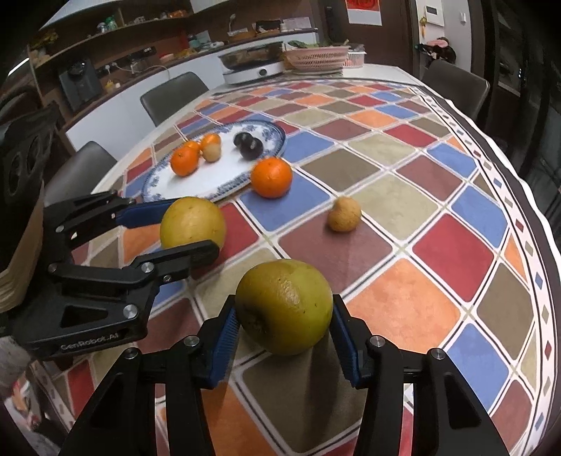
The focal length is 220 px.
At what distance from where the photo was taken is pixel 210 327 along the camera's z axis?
3.46 inches

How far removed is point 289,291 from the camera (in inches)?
3.70

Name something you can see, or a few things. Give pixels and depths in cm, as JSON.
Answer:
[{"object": "pink basket", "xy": [316, 56], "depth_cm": 49.7}, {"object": "greenish-yellow round fruit", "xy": [284, 309], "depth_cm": 9.1}, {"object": "electric pan", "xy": [252, 61], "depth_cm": 57.2}]

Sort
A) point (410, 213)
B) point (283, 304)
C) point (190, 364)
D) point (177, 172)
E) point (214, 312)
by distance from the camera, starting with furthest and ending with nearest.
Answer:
point (177, 172) → point (410, 213) → point (214, 312) → point (283, 304) → point (190, 364)

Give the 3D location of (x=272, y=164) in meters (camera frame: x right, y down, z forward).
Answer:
(-0.010, -0.070, 0.188)

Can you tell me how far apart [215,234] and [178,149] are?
0.193 m

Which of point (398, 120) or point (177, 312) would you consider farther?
point (398, 120)

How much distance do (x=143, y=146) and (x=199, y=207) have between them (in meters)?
0.496

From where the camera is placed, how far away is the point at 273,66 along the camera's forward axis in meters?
0.589

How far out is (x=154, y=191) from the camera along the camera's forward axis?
25.4 cm

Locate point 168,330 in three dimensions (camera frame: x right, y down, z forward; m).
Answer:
(-0.091, 0.070, 0.143)

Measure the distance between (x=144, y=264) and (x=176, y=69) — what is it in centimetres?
164.1

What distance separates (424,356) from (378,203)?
144mm

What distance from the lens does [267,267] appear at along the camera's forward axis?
0.341 feet

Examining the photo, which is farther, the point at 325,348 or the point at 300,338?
the point at 325,348

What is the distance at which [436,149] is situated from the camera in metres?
0.224

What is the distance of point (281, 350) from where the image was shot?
0.098 metres

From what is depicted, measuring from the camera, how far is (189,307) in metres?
0.153
